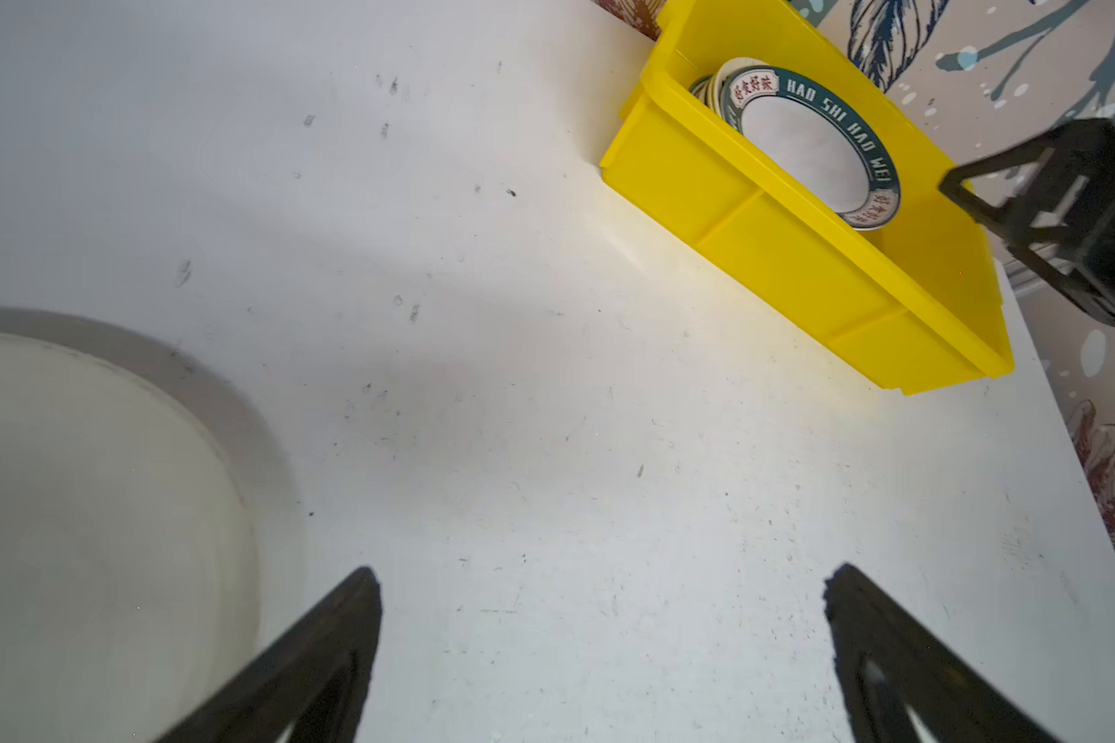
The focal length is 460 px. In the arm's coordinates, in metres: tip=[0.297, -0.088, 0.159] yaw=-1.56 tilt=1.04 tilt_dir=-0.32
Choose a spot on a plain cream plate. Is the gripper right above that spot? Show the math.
Plain cream plate: at (95, 528)
Going straight down, the gripper lands at: (443, 590)
Offset right in the picture ≈ -0.124 m
Offset up in the picture ≈ 0.019 m
Picture right, in the arm's axes = (cos(yaw), sin(yaw)) = (cos(-1.56), sin(-1.56)) = (0.011, -1.000)
Picture up, in the arm's axes = (-sin(yaw), cos(yaw)) = (1.000, 0.011)
Move = offset right · picture right + offset up · picture up = -0.124 · (0.011, -1.000) + 0.019 · (1.000, 0.011) = (0.018, 0.124) m
Target = tip + move = (0.297, -0.088) + (0.018, 0.124) = (0.315, 0.036) m
Distance to move = √(0.018² + 0.124²) = 0.125 m
Lined up (within 0.02 m)? 0.125 ≥ 0.02, so no
